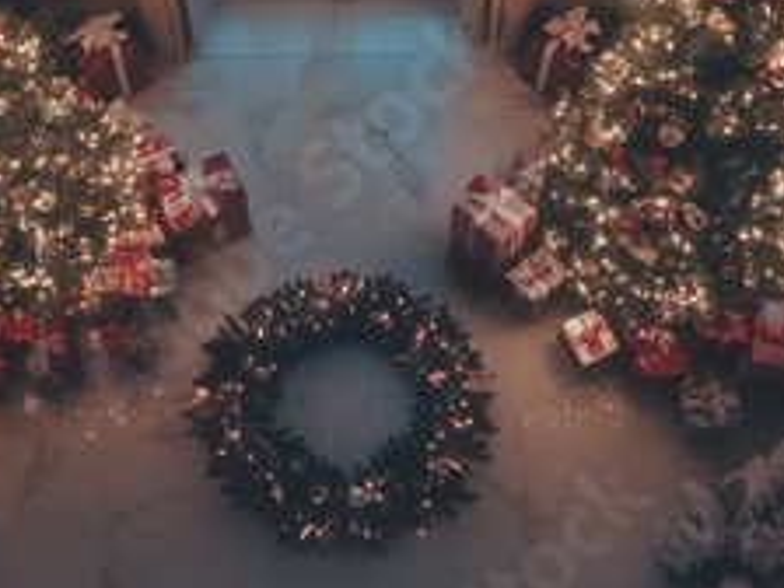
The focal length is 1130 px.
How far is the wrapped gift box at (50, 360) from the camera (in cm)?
557.6
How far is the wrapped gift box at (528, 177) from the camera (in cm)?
617.6
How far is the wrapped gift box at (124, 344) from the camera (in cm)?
570.7
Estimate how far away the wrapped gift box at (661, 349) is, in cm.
556.6
